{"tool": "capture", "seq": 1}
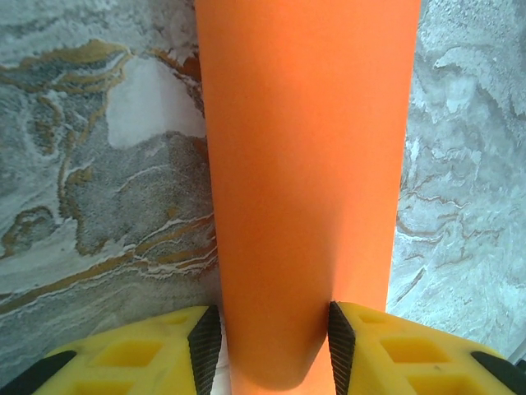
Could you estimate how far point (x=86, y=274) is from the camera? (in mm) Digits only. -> 69
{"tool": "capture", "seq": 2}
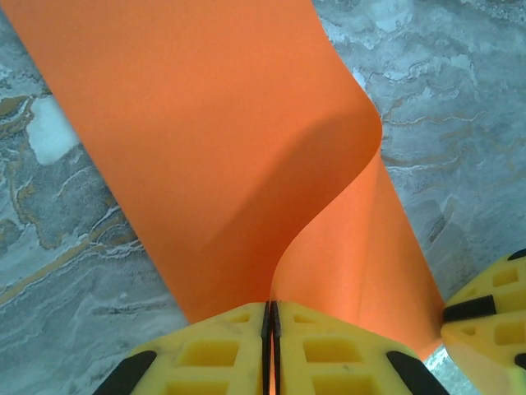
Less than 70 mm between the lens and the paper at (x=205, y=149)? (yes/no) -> No
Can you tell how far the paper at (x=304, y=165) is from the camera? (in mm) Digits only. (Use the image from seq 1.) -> 76
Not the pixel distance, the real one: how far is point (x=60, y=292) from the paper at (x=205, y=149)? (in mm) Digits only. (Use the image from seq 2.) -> 59
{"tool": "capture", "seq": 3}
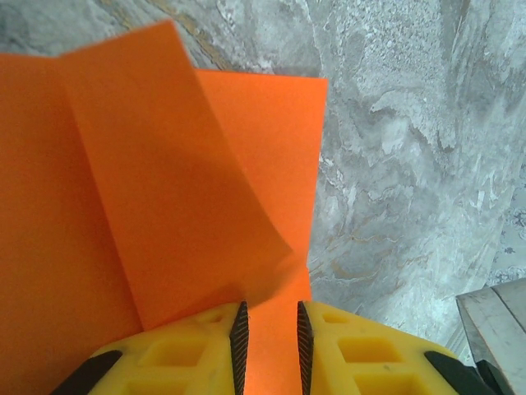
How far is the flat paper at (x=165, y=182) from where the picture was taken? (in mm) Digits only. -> 70
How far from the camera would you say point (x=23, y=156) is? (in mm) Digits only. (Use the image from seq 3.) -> 49
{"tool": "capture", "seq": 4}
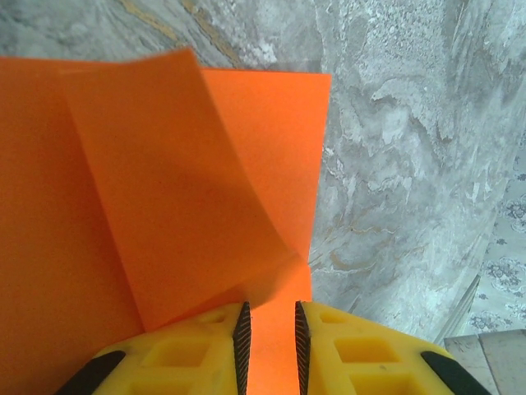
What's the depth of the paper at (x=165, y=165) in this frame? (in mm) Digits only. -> 69
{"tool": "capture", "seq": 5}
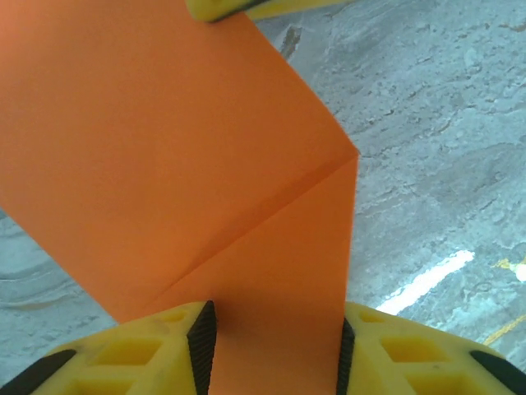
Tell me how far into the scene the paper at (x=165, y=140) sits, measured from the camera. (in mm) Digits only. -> 88
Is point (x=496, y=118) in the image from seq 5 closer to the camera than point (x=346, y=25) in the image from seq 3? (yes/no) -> No
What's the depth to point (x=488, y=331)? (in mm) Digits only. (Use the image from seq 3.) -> 80
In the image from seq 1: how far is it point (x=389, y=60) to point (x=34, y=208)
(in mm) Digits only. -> 91
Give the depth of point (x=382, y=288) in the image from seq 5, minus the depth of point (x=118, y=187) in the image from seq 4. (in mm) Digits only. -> 54
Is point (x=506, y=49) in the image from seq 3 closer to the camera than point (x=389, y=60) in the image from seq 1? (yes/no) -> No
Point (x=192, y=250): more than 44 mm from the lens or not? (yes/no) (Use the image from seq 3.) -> Yes
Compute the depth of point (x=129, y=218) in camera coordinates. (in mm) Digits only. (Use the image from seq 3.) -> 67
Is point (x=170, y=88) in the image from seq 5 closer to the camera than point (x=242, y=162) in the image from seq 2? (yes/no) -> Yes
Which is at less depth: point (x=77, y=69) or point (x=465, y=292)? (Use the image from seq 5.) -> point (x=77, y=69)
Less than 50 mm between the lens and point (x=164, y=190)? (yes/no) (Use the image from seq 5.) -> No
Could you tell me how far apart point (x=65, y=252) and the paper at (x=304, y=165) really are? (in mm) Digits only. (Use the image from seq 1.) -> 55
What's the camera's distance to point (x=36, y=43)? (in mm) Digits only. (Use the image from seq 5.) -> 87
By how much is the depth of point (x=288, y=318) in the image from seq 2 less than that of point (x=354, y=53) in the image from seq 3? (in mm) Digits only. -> 27
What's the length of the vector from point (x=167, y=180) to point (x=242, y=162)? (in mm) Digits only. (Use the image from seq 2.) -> 25
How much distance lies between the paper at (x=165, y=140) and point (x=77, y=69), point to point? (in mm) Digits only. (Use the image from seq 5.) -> 30
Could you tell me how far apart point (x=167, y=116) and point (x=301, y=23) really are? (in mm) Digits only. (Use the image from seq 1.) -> 34
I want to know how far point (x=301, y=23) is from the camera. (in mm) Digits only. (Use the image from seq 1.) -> 65
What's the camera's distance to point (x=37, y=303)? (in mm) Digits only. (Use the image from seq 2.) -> 89
